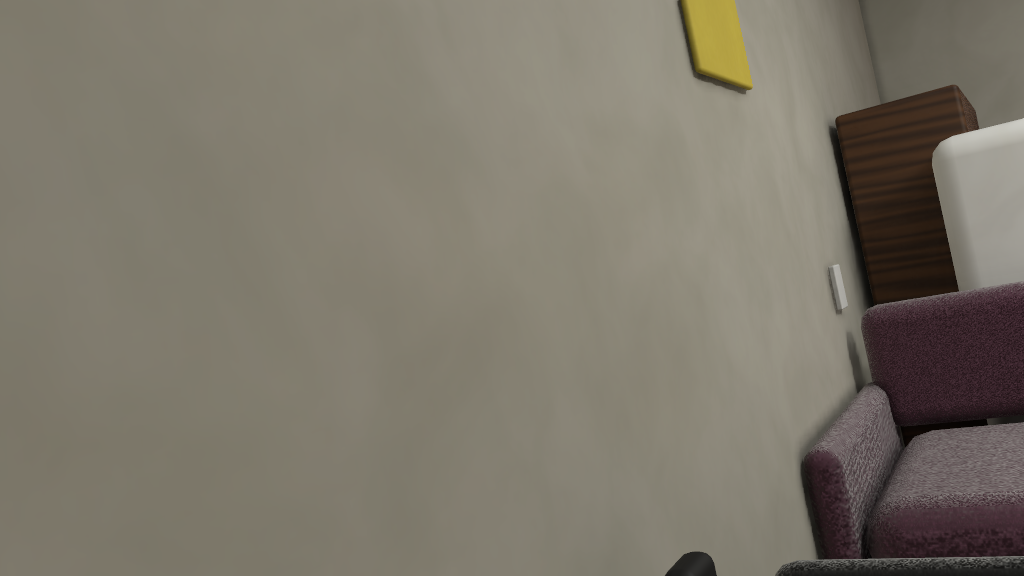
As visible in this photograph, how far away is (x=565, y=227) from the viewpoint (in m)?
1.371

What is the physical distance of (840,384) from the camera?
2781 millimetres

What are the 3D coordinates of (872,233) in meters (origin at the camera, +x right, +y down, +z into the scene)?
(1.389, -0.210, 3.345)

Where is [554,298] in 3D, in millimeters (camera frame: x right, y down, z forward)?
(64, 16, 1299)

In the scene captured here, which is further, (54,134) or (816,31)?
(816,31)

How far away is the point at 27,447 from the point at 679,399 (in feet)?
3.998

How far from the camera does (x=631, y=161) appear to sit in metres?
1.650

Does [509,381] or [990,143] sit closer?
[509,381]

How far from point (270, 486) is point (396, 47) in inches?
22.19

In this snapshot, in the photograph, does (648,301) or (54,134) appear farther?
(648,301)

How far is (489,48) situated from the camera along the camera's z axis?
1.271 meters

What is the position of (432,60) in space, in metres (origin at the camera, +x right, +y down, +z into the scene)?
(-0.104, -0.298, 1.139)

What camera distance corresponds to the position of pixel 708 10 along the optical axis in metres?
2.193

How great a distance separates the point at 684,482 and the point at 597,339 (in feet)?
1.234

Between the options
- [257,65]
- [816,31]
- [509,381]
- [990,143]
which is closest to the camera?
[257,65]

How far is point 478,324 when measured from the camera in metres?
1.117

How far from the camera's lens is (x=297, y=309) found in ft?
2.809

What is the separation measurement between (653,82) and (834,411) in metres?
1.338

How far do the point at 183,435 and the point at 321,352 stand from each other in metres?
0.181

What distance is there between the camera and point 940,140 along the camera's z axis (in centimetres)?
319.5

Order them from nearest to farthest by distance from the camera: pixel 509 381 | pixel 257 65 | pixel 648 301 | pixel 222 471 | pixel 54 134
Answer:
pixel 54 134, pixel 222 471, pixel 257 65, pixel 509 381, pixel 648 301

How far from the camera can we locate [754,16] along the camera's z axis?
270.9 centimetres

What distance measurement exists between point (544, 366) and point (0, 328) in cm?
75.0
